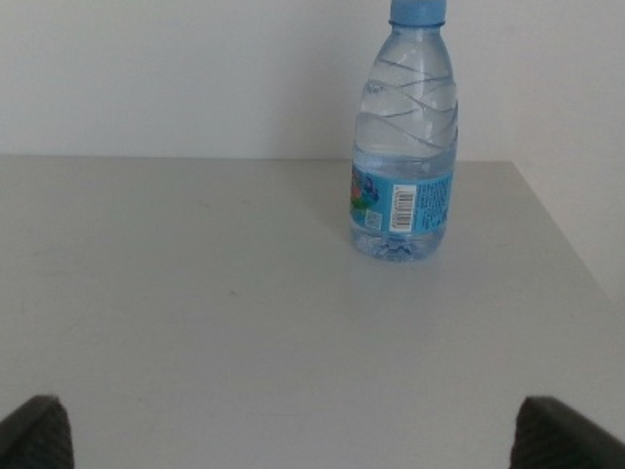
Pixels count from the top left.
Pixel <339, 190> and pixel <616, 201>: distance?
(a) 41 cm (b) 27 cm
(b) 27 cm
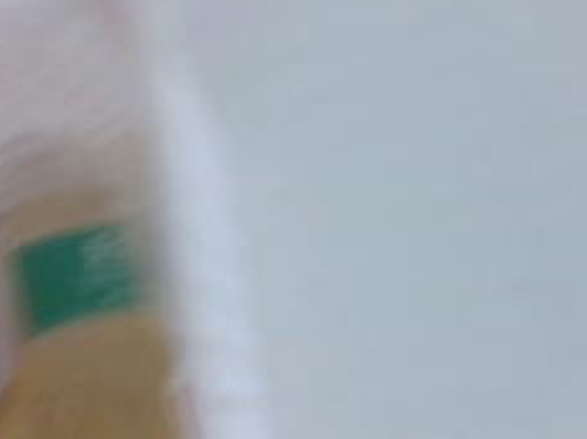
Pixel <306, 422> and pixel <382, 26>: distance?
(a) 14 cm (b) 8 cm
(a) 14 cm
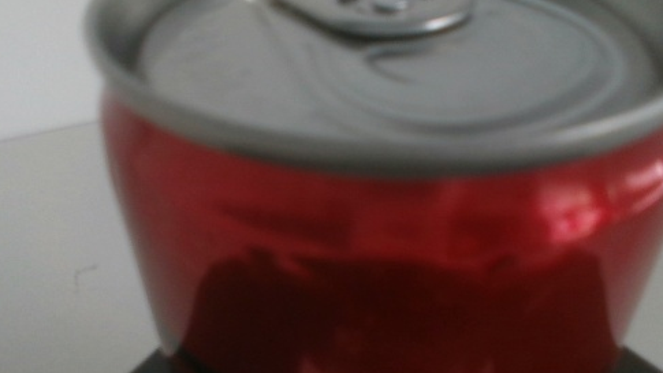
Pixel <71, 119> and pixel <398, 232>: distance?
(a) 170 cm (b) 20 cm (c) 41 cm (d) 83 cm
(b) 20 cm
